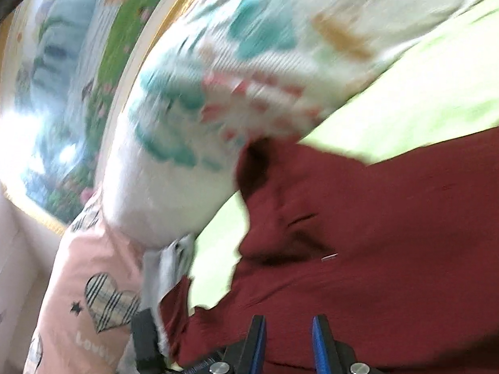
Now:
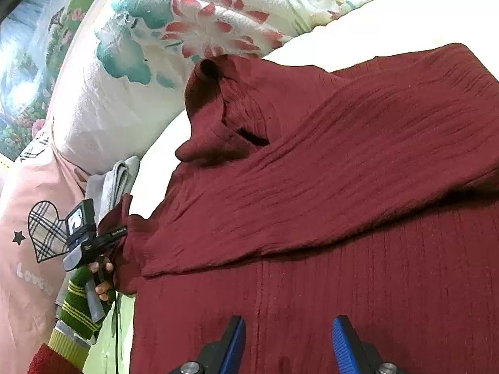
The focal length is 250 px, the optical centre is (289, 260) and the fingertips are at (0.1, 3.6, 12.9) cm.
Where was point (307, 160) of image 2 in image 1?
[361, 264]
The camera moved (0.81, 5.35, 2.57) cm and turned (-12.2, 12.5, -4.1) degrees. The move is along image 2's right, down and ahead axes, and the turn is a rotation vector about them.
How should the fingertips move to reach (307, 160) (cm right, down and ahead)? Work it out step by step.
In image 1: (361, 264)
Lens distortion: too large to triangulate
Depth by eye ≈ 19.0 cm
Right of the camera ≈ 1.5 cm
Down from the camera ≈ -8.0 cm
From the fingertips = (right, down, depth) - fingertips = (1.5, -8.0, 19.0) - (0.1, 3.6, 12.9) = (1.4, -11.6, 6.1) cm
Between the fingers? no
